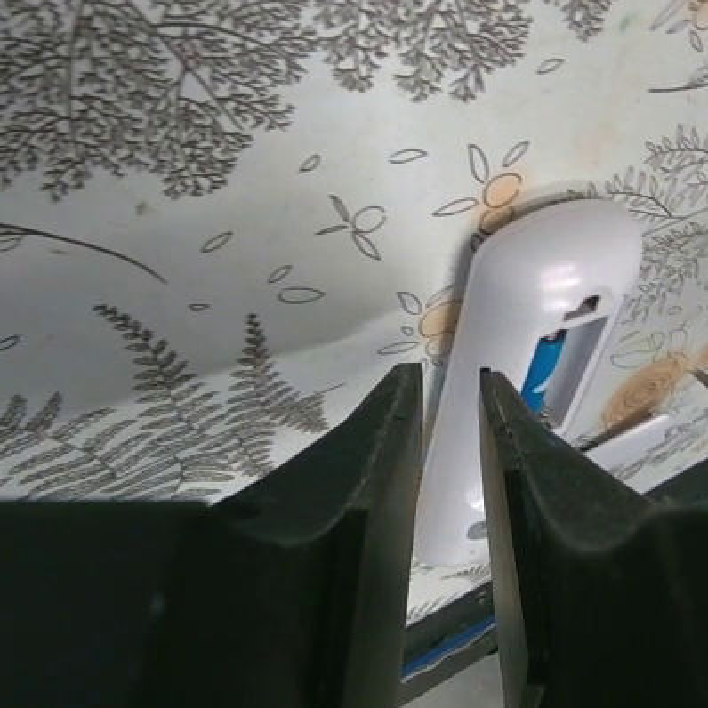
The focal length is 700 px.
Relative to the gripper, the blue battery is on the right.
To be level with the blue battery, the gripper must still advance 1.6 cm.
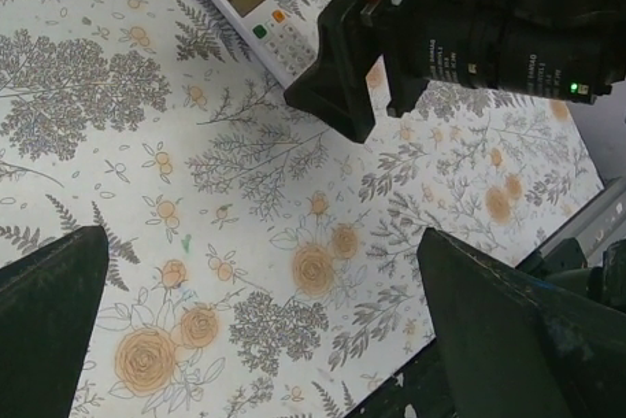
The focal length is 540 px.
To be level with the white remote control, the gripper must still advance 28.7 cm.
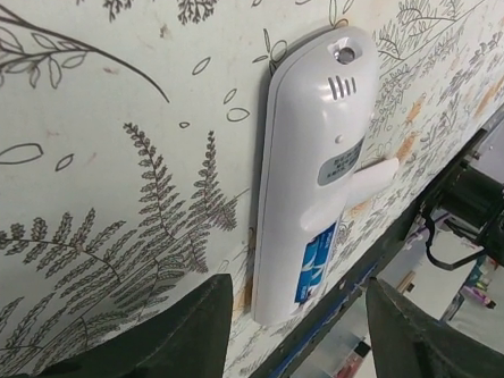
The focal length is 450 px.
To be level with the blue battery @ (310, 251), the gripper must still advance 3.0 cm.
